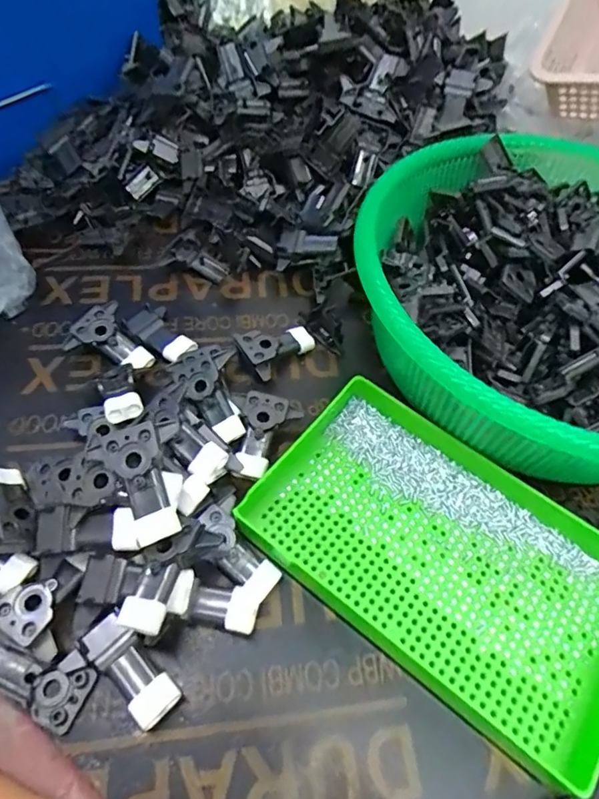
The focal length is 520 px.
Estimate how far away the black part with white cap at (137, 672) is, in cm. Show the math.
Edges: (95, 625), (166, 715)
Real size: about 6.7 cm
Size in pixels = sqrt((166 - 95)^2 + (715 - 625)^2) = 115 px
Distance from the camera = focal length * real size / size in pixels = 520 * 6.7 / 115 = 30.3 cm
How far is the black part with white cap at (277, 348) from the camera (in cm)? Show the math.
Edges: (247, 363), (302, 326)
Real size: about 5.6 cm
Size in pixels = sqrt((302 - 247)^2 + (363 - 326)^2) = 66 px
Distance from the camera = focal length * real size / size in pixels = 520 * 5.6 / 66 = 44.1 cm
